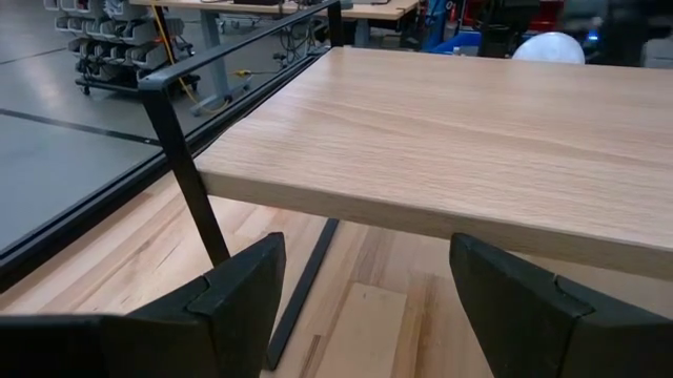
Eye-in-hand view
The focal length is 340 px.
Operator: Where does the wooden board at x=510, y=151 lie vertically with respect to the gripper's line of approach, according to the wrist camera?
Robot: 0.8 inches up.
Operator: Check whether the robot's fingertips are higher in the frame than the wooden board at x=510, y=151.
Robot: No.
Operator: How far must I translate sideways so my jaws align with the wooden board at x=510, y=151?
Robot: 2.5 inches to the right.
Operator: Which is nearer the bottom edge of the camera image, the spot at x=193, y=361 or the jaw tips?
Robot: The spot at x=193, y=361.
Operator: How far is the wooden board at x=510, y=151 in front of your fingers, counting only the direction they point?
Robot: About 1.9 inches.
